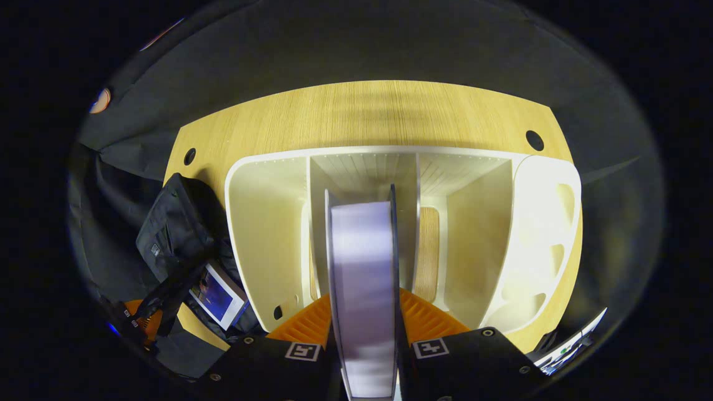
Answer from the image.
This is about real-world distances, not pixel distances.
Query: What's the spatial distance between the spot at pixel (346, 147) and the spot at pixel (209, 101)? Roughly is fine.
Result: 458mm
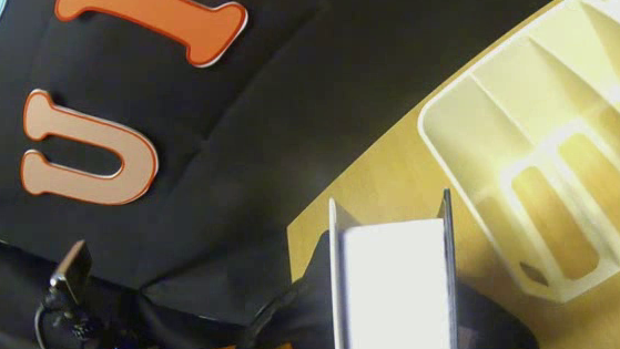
Query: What's the spatial distance between the spot at pixel (356, 332) and the spot at pixel (247, 4)? Roughly is fine.
Result: 468mm
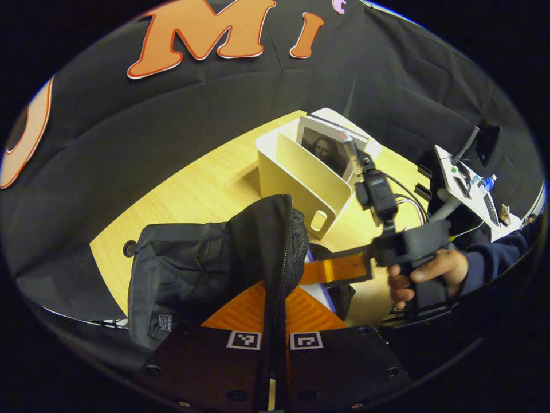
Query: What's the spatial distance between the spot at pixel (234, 97) and the spot at pixel (256, 121)? Roughly is fine.
Result: 193mm
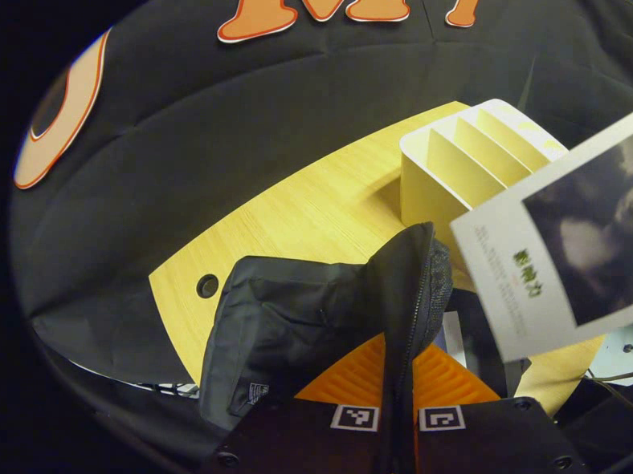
Query: What's the spatial distance between the spot at pixel (271, 346) and the spot at pixel (452, 161)? Roughly is fine.
Result: 429mm
